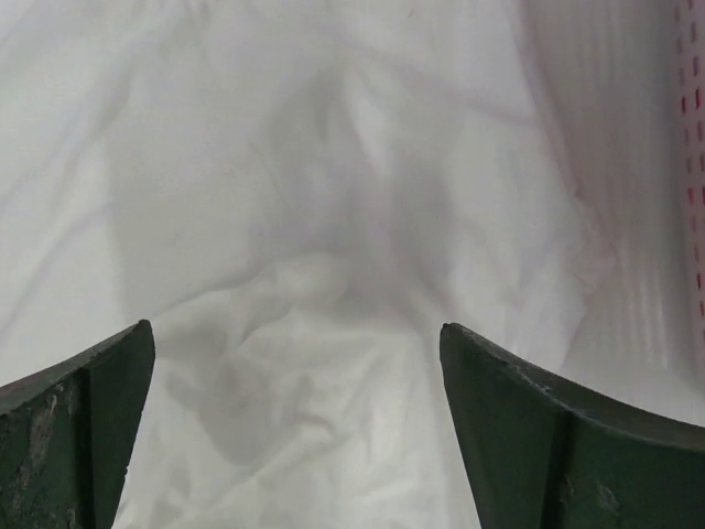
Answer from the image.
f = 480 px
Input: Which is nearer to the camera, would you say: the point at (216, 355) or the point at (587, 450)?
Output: The point at (587, 450)
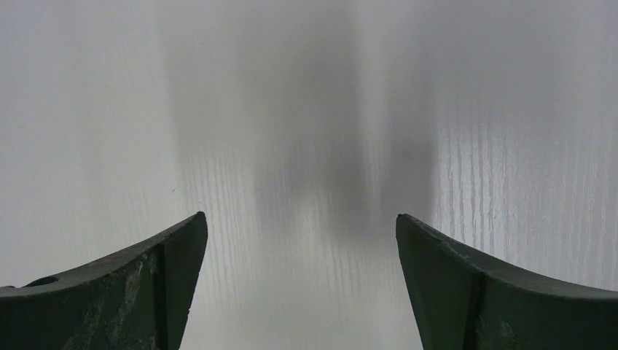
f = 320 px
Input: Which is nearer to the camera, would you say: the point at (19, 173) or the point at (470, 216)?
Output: The point at (470, 216)
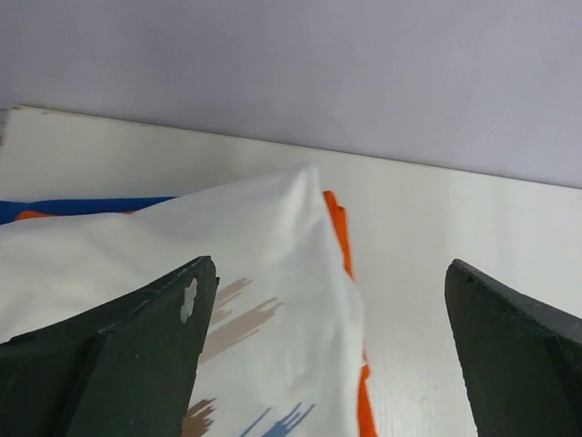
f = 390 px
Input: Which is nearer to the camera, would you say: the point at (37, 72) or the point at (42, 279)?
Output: The point at (42, 279)
